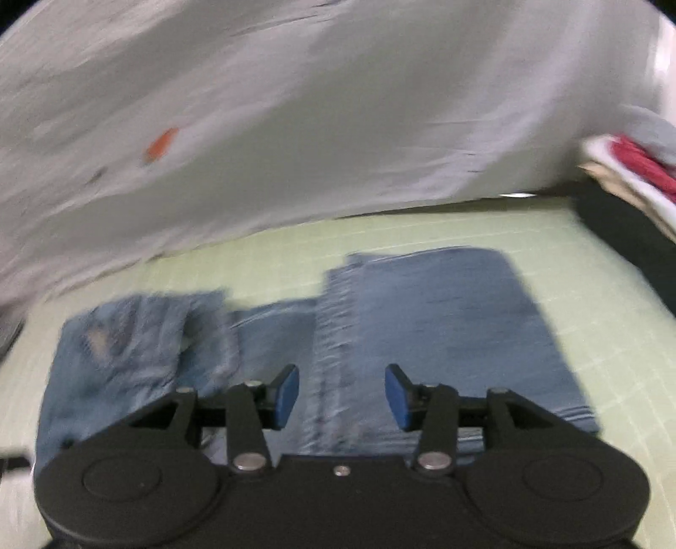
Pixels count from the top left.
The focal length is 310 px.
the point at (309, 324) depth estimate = 0.279 m.
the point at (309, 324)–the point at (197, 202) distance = 0.326 m.
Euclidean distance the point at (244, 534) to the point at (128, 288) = 0.473 m.
